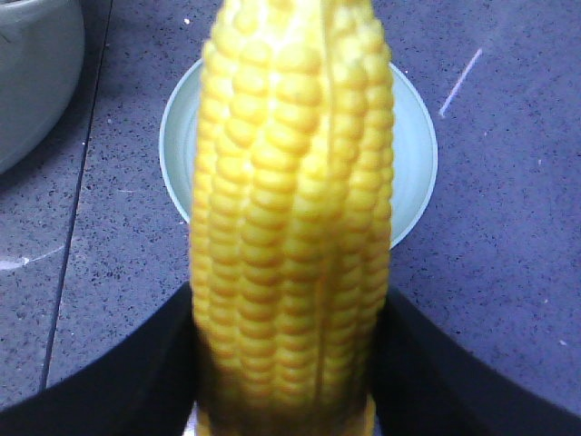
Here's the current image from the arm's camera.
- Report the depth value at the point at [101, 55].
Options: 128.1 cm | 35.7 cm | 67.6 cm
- 35.7 cm
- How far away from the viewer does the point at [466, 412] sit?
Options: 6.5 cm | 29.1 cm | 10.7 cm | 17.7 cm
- 6.5 cm
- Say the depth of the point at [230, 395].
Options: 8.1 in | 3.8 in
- 3.8 in
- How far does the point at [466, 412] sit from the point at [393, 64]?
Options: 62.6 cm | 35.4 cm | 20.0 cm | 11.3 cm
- 35.4 cm
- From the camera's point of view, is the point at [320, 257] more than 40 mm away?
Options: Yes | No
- Yes
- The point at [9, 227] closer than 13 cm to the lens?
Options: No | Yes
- No
